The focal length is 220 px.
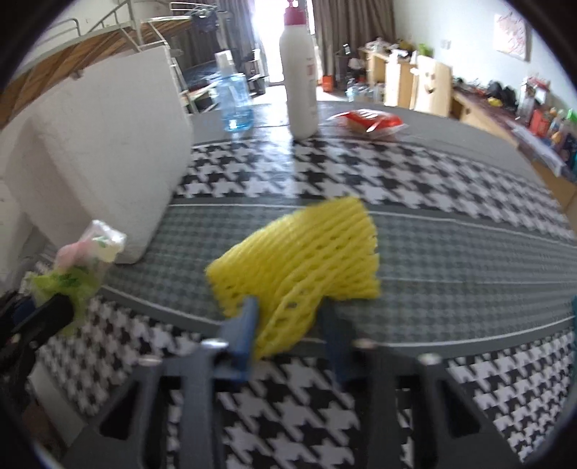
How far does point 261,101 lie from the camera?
8.247 feet

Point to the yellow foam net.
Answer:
(299,248)

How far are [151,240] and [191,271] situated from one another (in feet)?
0.214

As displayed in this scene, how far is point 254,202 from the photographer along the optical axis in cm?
18.8

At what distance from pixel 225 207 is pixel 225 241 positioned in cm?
3.9

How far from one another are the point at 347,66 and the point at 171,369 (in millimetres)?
3287

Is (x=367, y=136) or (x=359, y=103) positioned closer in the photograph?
(x=367, y=136)

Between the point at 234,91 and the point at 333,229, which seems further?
the point at 234,91

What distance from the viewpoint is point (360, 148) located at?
226 mm

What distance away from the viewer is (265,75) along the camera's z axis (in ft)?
9.160

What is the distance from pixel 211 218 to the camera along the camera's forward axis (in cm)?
18.2

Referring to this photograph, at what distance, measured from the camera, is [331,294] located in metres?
0.113

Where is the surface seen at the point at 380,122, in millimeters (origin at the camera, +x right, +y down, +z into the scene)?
(111, -149, 221)

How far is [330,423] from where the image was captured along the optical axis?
86mm

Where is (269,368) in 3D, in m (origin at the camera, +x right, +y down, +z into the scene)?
(-0.010, 0.068, 0.109)

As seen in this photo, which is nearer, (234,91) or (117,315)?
(117,315)

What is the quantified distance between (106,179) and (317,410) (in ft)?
0.674

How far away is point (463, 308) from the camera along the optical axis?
0.110 meters
